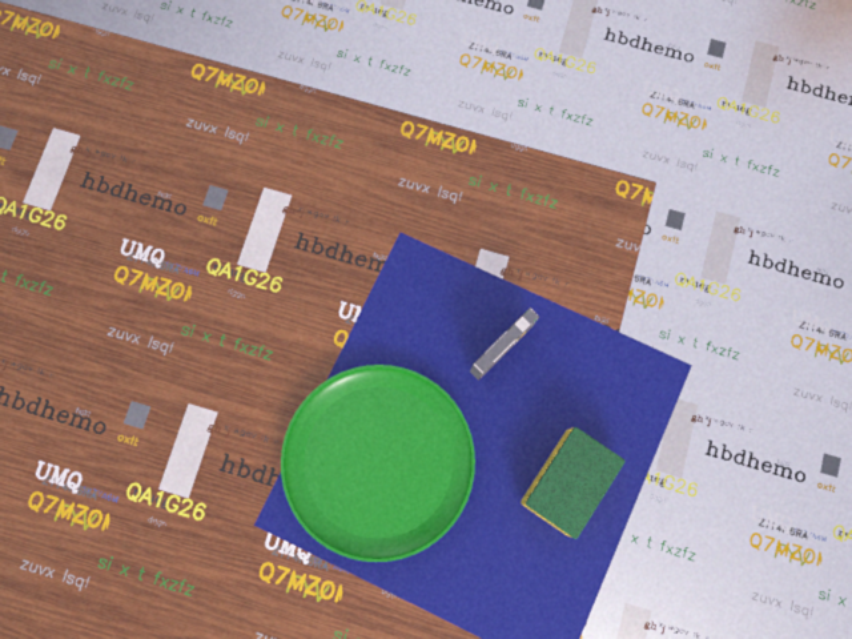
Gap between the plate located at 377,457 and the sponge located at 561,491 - 49 millimetres
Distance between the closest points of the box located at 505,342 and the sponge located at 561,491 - 94 millimetres
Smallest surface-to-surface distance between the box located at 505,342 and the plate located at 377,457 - 32 millimetres
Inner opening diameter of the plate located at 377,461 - 178 millimetres
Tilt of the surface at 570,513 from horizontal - 0°
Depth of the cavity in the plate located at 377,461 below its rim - 11 millimetres
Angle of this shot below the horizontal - 79°
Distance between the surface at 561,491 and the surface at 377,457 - 176 millimetres
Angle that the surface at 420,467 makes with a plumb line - 90°
